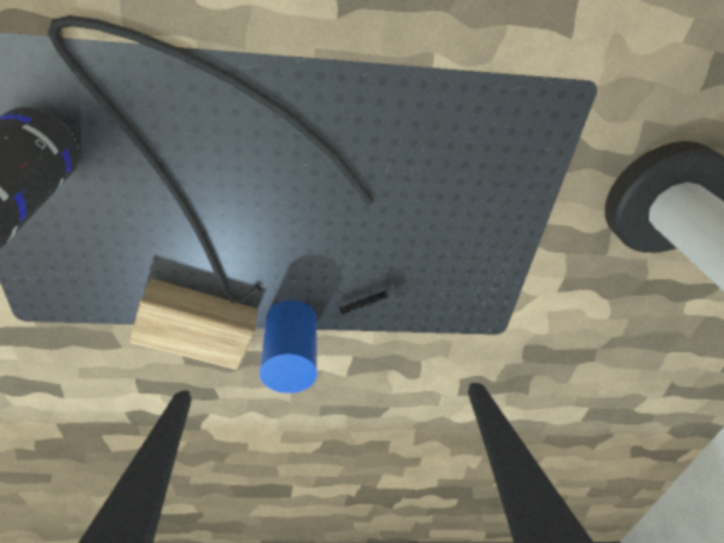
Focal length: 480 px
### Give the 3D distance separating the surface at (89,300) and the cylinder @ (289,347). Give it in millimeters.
184 mm

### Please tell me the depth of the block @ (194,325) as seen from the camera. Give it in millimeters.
393 mm

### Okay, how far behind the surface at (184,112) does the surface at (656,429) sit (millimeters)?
270 mm

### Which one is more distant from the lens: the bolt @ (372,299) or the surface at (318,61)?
the bolt @ (372,299)

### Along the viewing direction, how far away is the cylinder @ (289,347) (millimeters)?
381 mm

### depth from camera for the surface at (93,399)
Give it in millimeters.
484 mm

